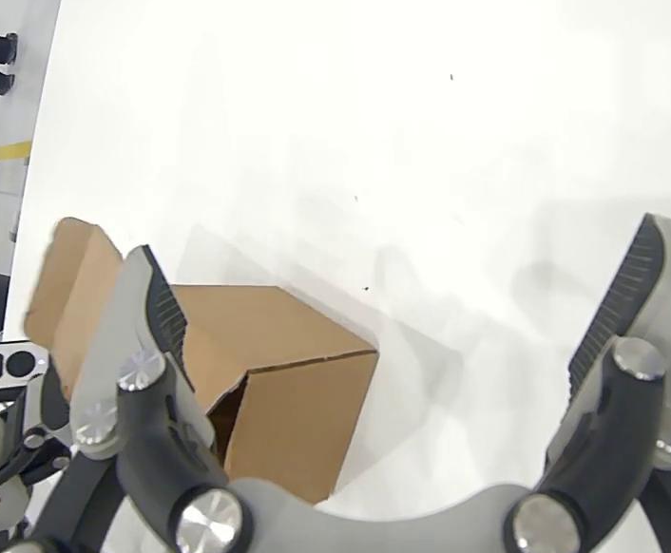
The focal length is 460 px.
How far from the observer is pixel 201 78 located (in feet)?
1.156

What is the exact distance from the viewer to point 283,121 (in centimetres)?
28.3

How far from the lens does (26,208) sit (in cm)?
57.6

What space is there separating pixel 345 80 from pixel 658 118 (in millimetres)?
161

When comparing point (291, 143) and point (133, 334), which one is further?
point (291, 143)

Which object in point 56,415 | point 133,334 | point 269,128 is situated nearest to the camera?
point 133,334

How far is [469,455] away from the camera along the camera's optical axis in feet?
0.622

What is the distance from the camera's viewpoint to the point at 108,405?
0.269ft

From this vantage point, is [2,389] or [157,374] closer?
[157,374]

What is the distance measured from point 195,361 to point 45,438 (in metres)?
0.116

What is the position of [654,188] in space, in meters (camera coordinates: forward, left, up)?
(0.148, -0.113, 0.030)

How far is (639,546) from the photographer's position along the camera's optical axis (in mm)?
149

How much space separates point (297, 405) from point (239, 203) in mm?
151

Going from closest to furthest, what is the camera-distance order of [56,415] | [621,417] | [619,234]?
[621,417] < [619,234] < [56,415]

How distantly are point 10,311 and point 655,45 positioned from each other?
65.7 centimetres

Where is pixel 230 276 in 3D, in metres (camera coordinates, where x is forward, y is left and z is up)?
(0.298, 0.061, 0.001)

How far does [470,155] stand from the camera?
197 millimetres

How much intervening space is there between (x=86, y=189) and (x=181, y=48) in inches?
6.95

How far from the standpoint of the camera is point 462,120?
203mm

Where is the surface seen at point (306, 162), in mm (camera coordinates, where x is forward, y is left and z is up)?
(266, 13, 67)

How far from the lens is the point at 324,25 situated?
271 mm

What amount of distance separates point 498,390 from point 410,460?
53mm

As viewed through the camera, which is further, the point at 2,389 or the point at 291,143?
the point at 2,389
